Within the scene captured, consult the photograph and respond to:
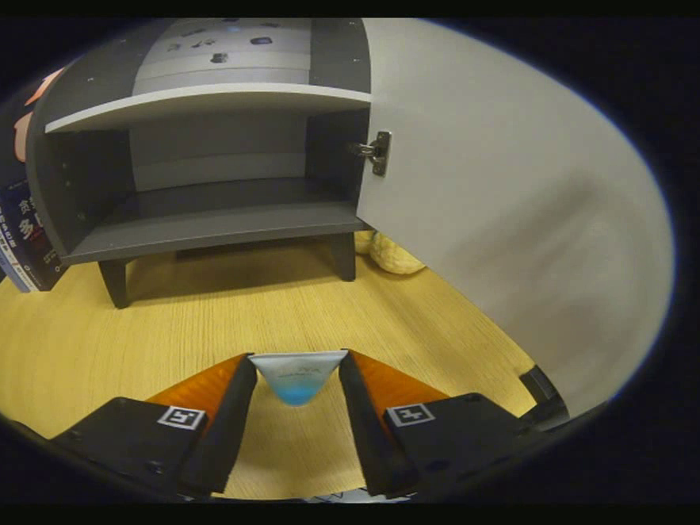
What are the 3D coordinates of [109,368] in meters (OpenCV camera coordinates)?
(-0.237, 0.126, 0.156)

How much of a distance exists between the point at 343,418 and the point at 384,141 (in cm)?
32.8

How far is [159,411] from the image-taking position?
0.055 metres

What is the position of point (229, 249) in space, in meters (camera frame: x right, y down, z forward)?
(-0.185, -0.025, 0.371)

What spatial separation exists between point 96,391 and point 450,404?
296mm

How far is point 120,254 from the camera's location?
20.5 centimetres

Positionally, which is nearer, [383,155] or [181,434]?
[181,434]

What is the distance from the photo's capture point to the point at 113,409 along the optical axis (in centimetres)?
4.5

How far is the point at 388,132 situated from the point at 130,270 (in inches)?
15.97

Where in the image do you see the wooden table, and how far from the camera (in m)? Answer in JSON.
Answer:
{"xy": [101, 340], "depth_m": 0.177}

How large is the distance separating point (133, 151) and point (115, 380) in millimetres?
500

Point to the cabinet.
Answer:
(212, 166)

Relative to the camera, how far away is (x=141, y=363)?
0.178 metres

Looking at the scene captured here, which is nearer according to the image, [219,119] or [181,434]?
[181,434]

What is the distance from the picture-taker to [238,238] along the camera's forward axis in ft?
0.892

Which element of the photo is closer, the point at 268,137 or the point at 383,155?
the point at 383,155

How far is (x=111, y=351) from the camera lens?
0.568 feet

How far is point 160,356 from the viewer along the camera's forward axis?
0.194 m

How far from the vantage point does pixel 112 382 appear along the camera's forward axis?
146 mm
